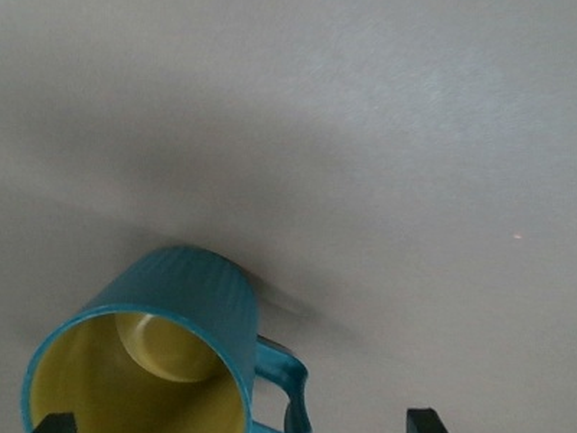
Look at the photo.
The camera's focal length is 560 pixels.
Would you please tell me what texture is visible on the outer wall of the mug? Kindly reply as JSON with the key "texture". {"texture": "ribbed"}
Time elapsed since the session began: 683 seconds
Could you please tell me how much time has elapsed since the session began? 683 seconds
What's the straight distance from the cup at column 160, row 374 over to point column 492, row 127 in metres? 0.202 m
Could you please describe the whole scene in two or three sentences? A blue-teal mug with a yellow interior lies on its side on a plain grey surface, with its open end facing the bottom left. Its handle points to the right, and soft shadows fall around it. Dark gripper tips show at the bottom edge of the photo.
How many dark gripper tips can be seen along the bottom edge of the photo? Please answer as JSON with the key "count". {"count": 2}
